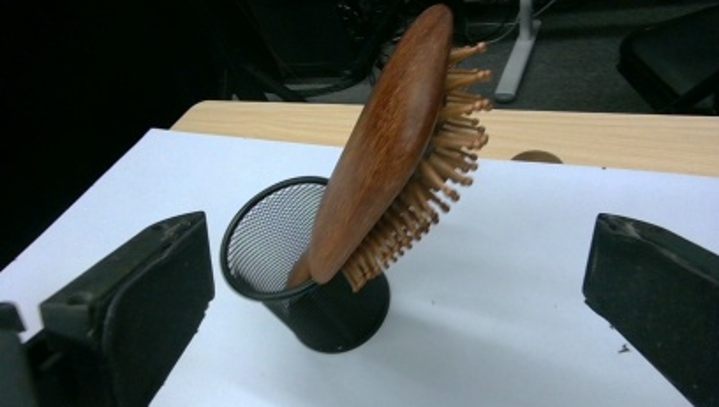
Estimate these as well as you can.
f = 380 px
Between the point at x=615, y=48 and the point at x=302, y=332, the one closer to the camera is the point at x=302, y=332.
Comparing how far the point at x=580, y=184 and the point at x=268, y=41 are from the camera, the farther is the point at x=268, y=41.
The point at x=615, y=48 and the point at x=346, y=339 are one hundred fifty-five centimetres apart.
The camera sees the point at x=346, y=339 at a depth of twenty-seven centimetres.
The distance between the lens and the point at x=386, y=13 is one hundred seventy-six centimetres.
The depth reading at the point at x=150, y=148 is fifty-five centimetres.
